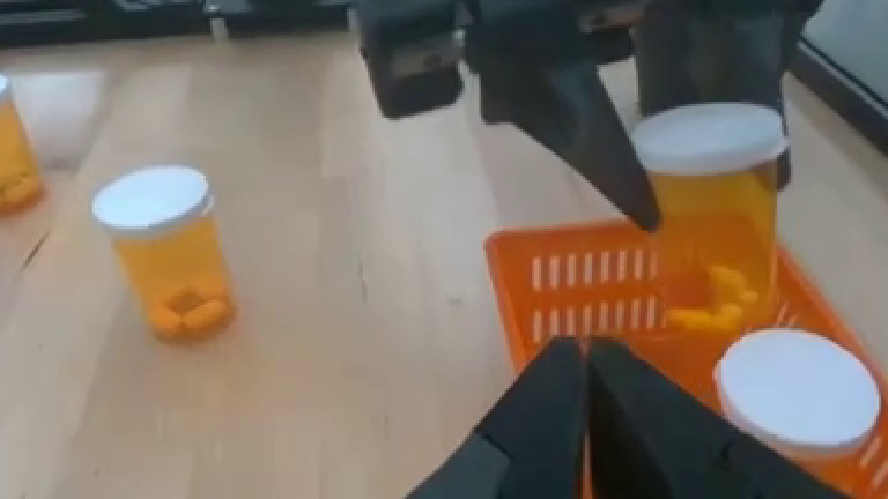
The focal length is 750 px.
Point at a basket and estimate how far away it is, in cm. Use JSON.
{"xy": [576, 282], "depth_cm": 30.8}
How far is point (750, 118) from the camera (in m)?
0.242
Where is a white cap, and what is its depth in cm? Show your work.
Location: (711, 139)
Edge pixels: (632, 139), (785, 139)
Size in pixels = 785 - 632 = 153 px
Real size ~ 4.7 cm
Distance = focal length * real size / size in pixels = 750 * 4.7 / 153 = 23.0 cm
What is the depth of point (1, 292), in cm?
35.1
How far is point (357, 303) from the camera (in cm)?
34.5
